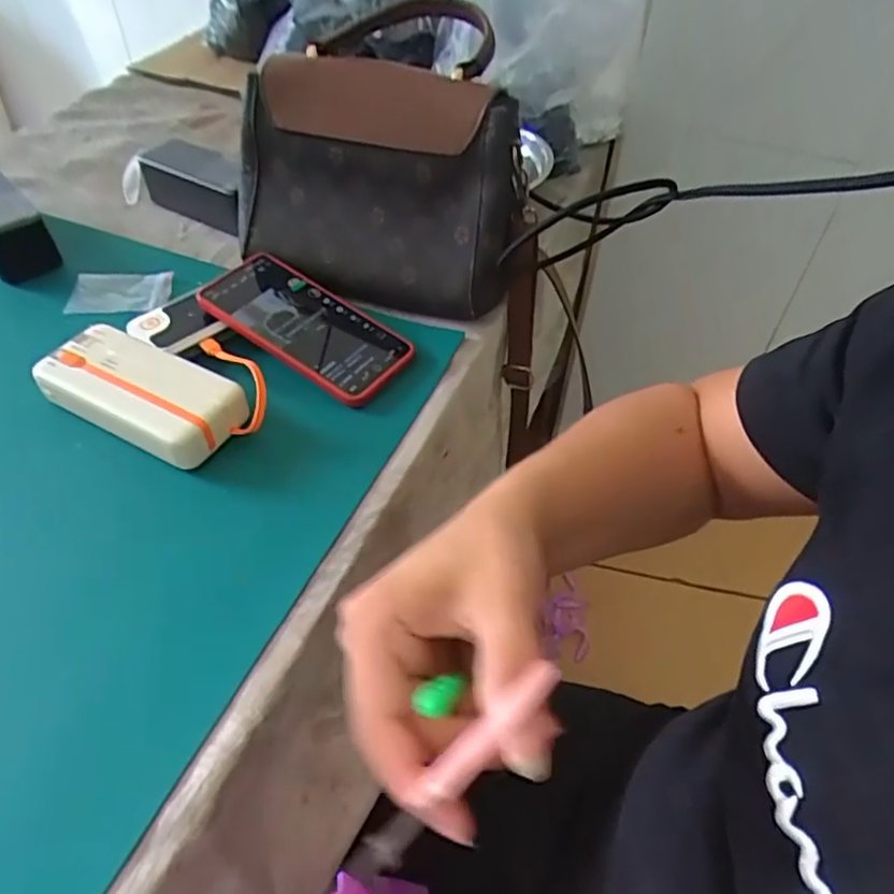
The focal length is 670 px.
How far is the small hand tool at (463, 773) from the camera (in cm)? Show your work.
Edges: (553, 665), (355, 881)
Real size across the view ≈ 9.1 cm
Size in the image = √((553 - 355)² + (881 - 665)²) = 293 px
Depth = focal length · real size / size in the image = 670 · 9.1 / 293 = 20.8 cm
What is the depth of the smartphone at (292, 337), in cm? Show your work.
Edges: (224, 274), (387, 381)
Real size across the view ≈ 14.9 cm
Size in the image = √((387 - 224)² + (381 - 274)²) = 195 px
Depth = focal length · real size / size in the image = 670 · 14.9 / 195 = 51.2 cm
